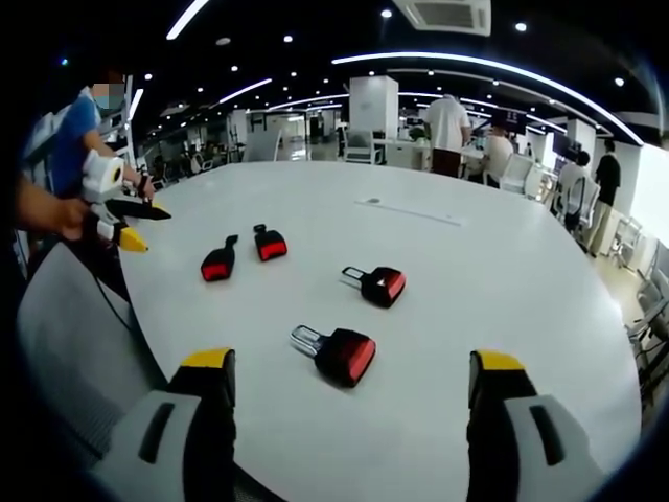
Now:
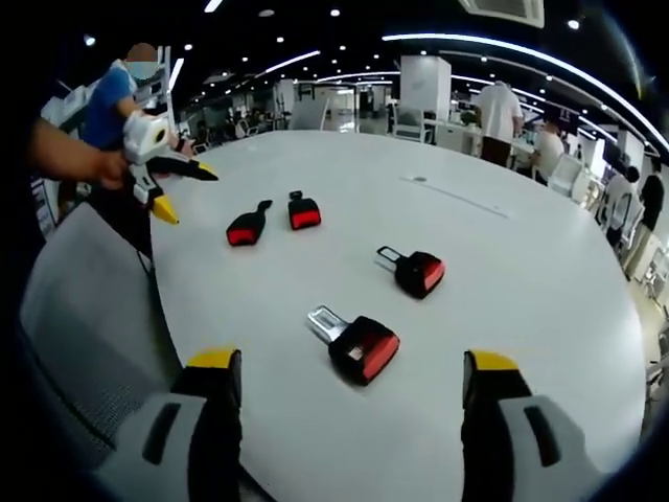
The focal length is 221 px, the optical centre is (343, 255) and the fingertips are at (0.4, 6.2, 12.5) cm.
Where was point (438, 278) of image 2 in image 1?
[400, 288]
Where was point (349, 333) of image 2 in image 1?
[330, 344]
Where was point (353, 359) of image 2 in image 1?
[338, 365]
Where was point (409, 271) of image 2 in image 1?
[373, 285]
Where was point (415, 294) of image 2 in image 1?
[381, 304]
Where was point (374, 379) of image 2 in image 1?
[359, 380]
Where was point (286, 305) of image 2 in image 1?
[266, 330]
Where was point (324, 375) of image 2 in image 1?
[311, 384]
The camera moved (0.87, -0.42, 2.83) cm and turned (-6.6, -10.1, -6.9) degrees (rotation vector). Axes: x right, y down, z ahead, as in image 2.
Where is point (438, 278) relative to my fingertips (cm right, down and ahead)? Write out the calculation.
Match in image 1: (400, 288)
Lens distortion: small
Without the rotation = (400, 288) rotated by (6.6, 10.1, 6.9) degrees = (440, 273)
Disparity in y = 273 − 278 = -5 px, too small to triangulate
Depth by eye ≈ 23.7 cm
Right of the camera ≈ 10.9 cm
Down from the camera ≈ 2.6 cm
Offset = (right, down, depth) − fingertips = (10.9, 2.6, 23.7) − (0.4, 6.2, 12.5) = (10.5, -3.6, 11.2) cm
Is that point where the fingertips would close? no
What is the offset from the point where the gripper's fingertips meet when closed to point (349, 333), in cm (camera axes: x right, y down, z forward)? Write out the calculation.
Match in image 1: (330, 344)
Lens distortion: too large to triangulate
Depth by eye ≈ 17.9 cm
Right of the camera ≈ 0.5 cm
Down from the camera ≈ 6.5 cm
Offset = (right, down, depth) − fingertips = (0.5, 6.5, 17.9) − (0.4, 6.2, 12.5) = (0.1, 0.3, 5.4) cm
Is that point where the fingertips would close? no
